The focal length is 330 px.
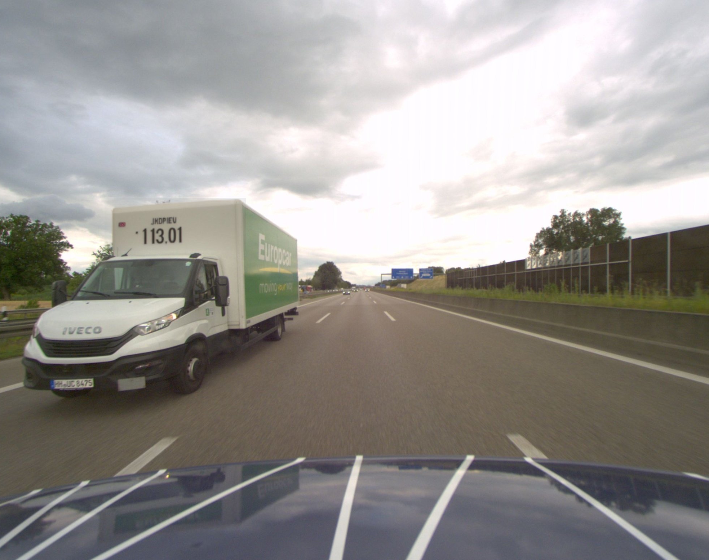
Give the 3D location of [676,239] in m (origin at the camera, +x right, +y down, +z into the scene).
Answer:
(31.97, -4.01, 32.49)

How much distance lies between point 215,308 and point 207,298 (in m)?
0.24

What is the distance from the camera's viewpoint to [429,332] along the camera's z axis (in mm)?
11599

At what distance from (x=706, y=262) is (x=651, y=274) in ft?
20.0

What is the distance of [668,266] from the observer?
33.3 metres

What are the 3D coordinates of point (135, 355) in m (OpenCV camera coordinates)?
(-2.88, 1.00, 4.31)

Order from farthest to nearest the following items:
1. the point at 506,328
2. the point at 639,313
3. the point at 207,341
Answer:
the point at 506,328, the point at 639,313, the point at 207,341

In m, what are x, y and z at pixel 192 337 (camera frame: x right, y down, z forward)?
(-2.53, 0.90, 5.09)

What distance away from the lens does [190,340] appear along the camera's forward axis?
500 centimetres

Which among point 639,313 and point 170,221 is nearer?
point 170,221

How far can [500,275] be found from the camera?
246 ft

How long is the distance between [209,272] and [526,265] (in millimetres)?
67422

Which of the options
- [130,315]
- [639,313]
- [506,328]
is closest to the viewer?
[130,315]

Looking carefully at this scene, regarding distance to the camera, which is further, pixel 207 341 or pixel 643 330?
pixel 643 330

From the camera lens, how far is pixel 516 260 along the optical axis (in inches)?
2653

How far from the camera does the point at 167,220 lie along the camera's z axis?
659cm

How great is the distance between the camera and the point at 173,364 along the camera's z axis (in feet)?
15.0

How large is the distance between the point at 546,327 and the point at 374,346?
18.3ft

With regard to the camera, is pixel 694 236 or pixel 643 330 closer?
pixel 643 330

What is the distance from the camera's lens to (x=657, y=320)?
6.42m

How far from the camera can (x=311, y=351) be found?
8.79m

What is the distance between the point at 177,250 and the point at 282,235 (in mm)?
3831

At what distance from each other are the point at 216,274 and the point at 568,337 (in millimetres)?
9148
